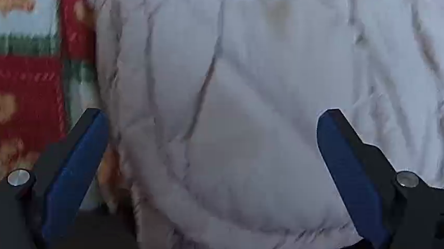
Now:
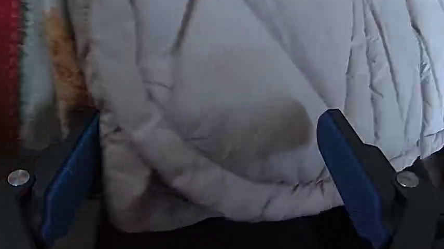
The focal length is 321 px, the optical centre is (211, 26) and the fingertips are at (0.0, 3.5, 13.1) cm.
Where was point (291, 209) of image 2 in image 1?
out of view
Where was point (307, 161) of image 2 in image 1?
[308, 212]
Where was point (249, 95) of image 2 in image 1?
[252, 166]
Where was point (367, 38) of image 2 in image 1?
[372, 96]
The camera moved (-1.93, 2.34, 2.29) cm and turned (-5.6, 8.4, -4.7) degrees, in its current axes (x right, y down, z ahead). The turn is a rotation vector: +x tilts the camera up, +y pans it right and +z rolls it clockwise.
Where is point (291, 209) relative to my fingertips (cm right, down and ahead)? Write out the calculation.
In image 1: out of view, so can't triangulate
Depth by eye ≈ 11.2 cm
Right of the camera ≈ 3.3 cm
Down from the camera ≈ 7.5 cm
From the fingertips = (right, down, depth) - fingertips = (3.3, 7.5, 11.2) - (0.0, 3.5, 13.1) = (3.3, 4.0, -1.9) cm
Between the fingers? no
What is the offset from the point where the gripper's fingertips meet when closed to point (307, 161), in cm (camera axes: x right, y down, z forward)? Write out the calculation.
In image 1: (308, 212)
Lens distortion: too large to triangulate
Depth by eye ≈ 11.8 cm
Right of the camera ≈ 3.9 cm
Down from the camera ≈ 5.5 cm
From the fingertips = (right, down, depth) - fingertips = (3.9, 5.5, 11.8) - (0.0, 3.5, 13.1) = (3.9, 2.0, -1.3) cm
Between the fingers? maybe
